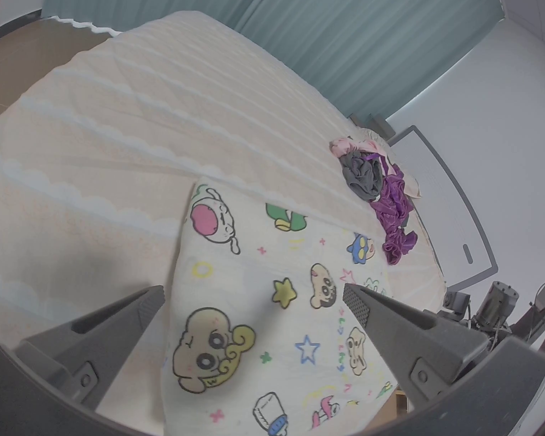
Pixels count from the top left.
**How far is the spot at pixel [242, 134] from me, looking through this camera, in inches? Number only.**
10.0

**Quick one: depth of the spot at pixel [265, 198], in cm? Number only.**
22.4

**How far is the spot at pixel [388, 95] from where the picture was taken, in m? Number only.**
1.480

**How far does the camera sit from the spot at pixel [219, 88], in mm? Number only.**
281

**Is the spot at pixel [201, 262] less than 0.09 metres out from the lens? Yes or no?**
No

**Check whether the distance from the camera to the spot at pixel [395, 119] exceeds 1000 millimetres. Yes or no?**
Yes

